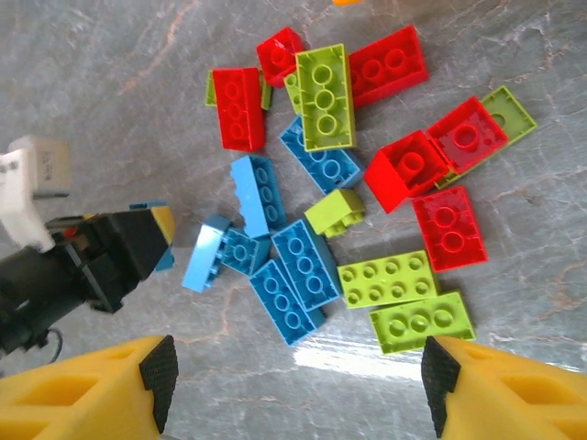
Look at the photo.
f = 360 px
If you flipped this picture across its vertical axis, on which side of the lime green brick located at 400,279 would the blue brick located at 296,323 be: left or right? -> right
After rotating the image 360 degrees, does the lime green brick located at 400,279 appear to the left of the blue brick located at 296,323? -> no
